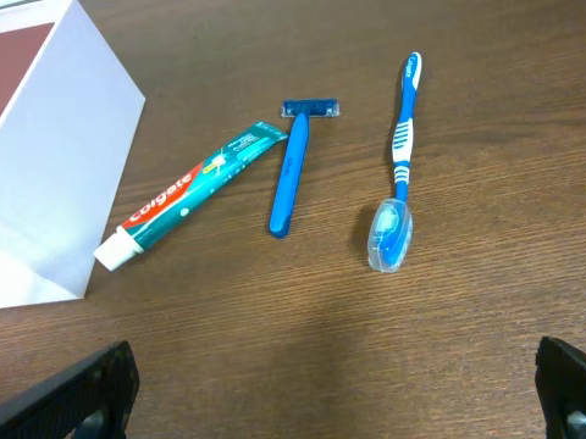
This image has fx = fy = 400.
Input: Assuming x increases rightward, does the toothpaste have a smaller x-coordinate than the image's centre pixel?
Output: Yes
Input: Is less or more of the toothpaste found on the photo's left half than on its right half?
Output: More
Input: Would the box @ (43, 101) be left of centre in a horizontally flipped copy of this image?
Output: No
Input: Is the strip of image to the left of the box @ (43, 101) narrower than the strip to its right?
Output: Yes
